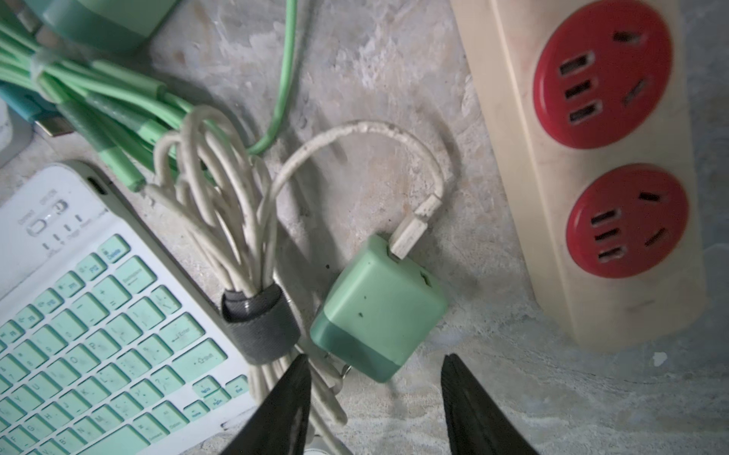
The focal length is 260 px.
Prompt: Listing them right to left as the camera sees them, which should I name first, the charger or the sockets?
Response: The sockets

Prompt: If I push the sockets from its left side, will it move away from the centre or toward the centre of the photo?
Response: Away from the centre

